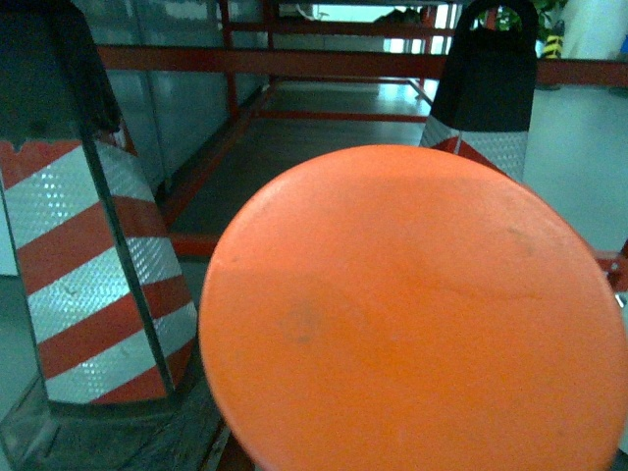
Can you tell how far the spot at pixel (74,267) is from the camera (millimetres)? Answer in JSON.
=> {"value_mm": 518}
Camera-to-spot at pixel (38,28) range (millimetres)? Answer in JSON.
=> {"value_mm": 410}
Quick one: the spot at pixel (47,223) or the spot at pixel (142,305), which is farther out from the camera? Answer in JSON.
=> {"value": "spot at pixel (142,305)"}
